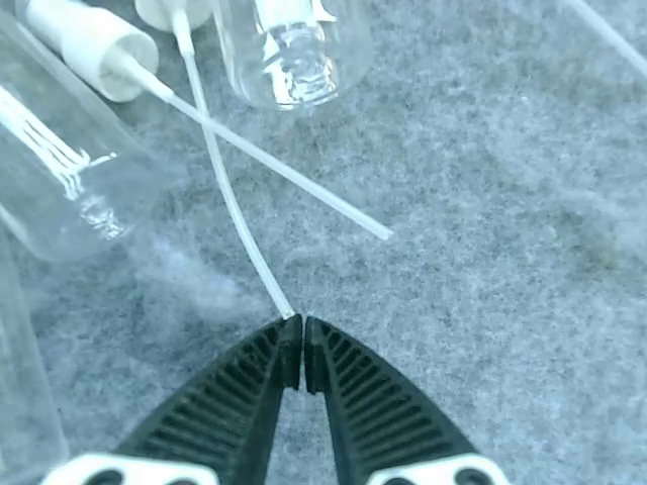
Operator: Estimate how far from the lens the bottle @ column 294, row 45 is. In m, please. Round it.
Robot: approx. 0.15 m
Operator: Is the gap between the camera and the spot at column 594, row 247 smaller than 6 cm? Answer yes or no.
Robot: no
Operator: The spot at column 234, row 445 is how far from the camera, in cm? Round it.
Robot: approx. 8 cm
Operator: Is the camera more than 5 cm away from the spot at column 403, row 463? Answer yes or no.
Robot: yes
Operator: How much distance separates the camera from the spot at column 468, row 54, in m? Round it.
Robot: approx. 0.15 m
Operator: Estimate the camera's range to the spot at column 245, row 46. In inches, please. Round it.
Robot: approx. 6 in
